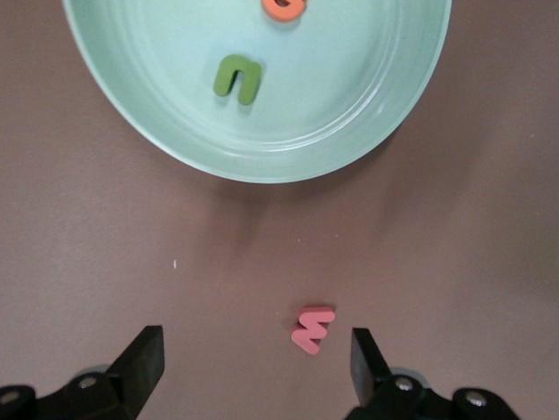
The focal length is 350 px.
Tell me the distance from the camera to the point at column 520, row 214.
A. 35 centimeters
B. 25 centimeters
B

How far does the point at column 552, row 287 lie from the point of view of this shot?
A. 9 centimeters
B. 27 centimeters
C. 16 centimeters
B

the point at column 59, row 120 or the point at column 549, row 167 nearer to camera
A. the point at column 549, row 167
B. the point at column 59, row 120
B

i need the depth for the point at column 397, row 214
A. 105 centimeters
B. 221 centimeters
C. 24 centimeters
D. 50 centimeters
C

